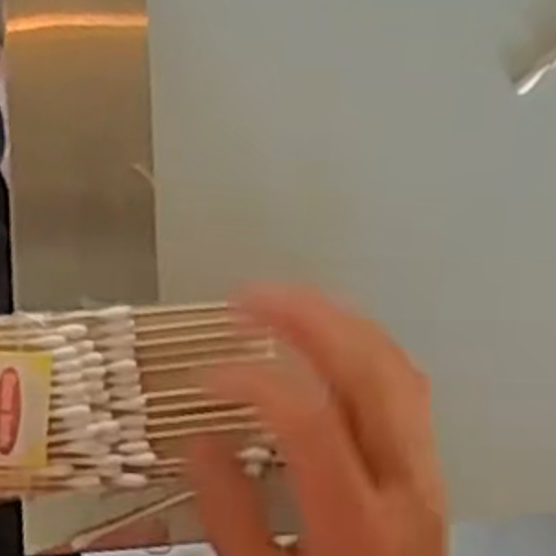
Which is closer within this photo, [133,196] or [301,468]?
[301,468]

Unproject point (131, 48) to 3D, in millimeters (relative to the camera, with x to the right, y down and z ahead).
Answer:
(-53, -83, 419)

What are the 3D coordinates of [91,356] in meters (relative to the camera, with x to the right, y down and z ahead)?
(-0.065, 0.027, 0.409)

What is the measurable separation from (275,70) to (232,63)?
0.052 feet

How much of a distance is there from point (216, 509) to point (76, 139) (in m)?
0.14

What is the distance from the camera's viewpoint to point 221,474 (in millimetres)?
382

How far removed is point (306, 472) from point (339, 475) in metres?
0.01

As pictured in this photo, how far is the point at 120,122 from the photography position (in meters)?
0.42

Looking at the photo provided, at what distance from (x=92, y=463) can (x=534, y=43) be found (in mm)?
225

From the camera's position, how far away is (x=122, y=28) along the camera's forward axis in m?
0.42

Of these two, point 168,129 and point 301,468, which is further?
point 168,129

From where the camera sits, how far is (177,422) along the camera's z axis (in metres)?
0.42

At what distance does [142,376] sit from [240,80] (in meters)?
0.11

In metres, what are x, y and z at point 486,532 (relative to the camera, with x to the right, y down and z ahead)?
(0.163, 0.199, 0.946)

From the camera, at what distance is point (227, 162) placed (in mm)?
426

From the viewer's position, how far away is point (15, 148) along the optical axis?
0.41m

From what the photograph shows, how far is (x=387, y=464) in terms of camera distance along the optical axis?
362mm

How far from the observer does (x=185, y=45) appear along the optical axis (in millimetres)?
423

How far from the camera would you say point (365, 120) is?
44.1cm

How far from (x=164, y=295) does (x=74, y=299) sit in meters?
0.03

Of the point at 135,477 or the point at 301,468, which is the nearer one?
the point at 301,468
